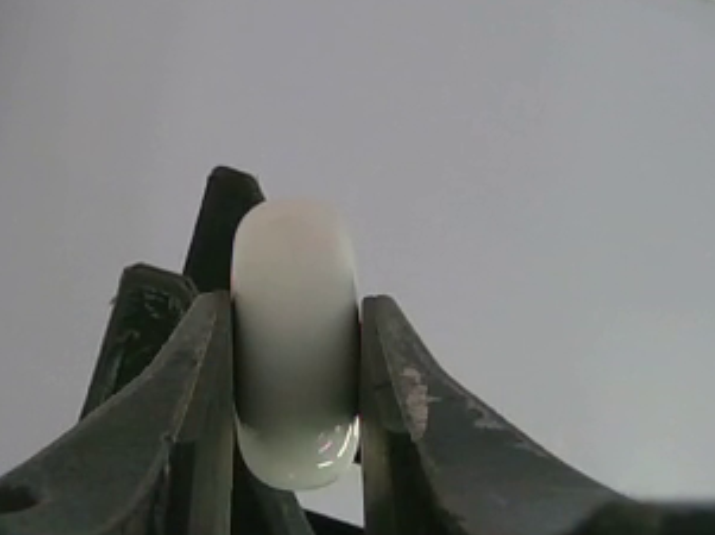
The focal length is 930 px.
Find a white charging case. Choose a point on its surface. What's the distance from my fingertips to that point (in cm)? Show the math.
Where the fingertips would meet: pixel (296, 313), depth ≈ 14.9 cm
White charging case: pixel (295, 350), depth ≈ 13.7 cm
Forward = object depth - fingertip depth = 13.7 - 14.9 = -1.2 cm
Right of the fingertips ≈ 0.0 cm
Down from the fingertips ≈ 0.4 cm
Straight-line distance = √(forward² + right² + down²) = √((-1.2)² + 0.0² + 0.4²) = 1.3 cm
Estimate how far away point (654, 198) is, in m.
0.925
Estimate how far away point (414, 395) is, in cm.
10.2
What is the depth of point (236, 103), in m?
0.810
